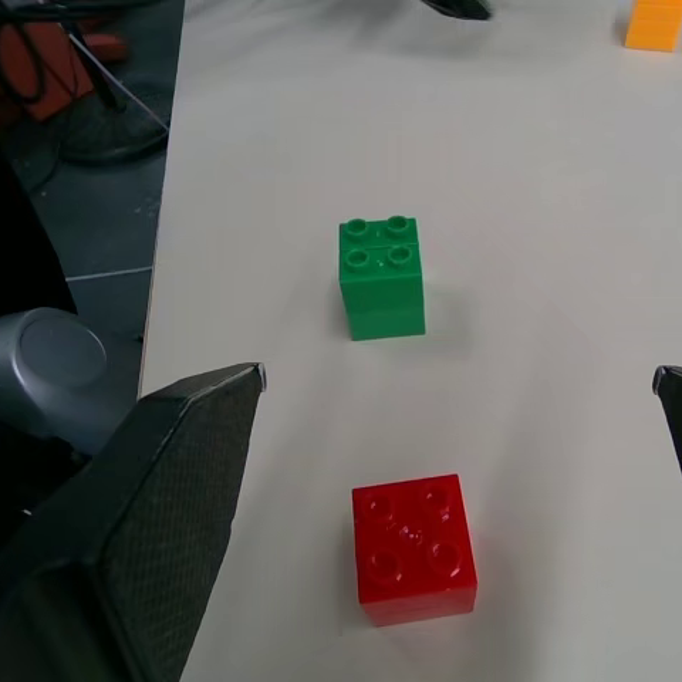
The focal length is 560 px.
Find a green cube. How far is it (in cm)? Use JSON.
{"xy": [381, 280], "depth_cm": 19.7}
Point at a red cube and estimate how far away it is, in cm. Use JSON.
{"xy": [412, 540], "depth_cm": 14.2}
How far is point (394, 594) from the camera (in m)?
0.136
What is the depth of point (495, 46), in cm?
35.8
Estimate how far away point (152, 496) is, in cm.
6.2
